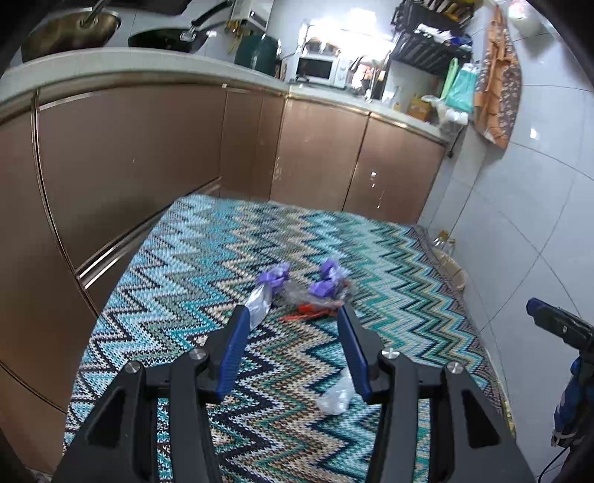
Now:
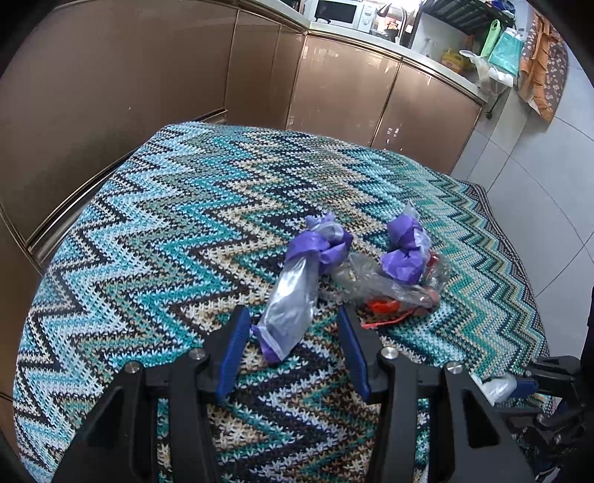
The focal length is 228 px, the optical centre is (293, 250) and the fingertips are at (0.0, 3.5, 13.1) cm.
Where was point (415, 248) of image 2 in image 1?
[329, 278]
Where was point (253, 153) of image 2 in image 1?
[240, 224]
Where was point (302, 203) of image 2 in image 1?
[269, 257]
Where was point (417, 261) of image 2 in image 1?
[330, 285]
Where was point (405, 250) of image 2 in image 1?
[325, 280]
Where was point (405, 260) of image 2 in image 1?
[323, 285]
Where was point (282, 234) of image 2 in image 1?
[256, 274]
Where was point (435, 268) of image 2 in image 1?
[346, 289]
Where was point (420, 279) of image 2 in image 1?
[333, 296]
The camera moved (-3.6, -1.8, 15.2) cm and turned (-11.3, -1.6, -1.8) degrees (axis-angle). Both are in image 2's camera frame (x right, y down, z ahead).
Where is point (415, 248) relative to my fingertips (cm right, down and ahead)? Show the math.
In image 1: (329, 278)
Lens distortion: too large to triangulate
Depth by eye ≈ 15.6 cm
Right of the camera ≈ 9.3 cm
Down from the camera ≈ -0.1 cm
From the fingertips = (right, down, depth) − fingertips = (9.3, -0.1, 15.6) − (0.0, 3.5, 13.1) = (9.3, -3.6, 2.5) cm
Between the fingers? no
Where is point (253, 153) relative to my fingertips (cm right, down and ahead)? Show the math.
In image 1: (240, 224)
Lens distortion: too large to triangulate
Depth by eye ≈ 25.4 cm
Right of the camera ≈ -4.9 cm
Down from the camera ≈ -11.6 cm
From the fingertips = (right, down, depth) − fingertips = (-4.9, -11.6, 25.4) − (0.0, 3.5, 13.1) = (-4.9, -15.1, 12.3) cm
Between the fingers? no
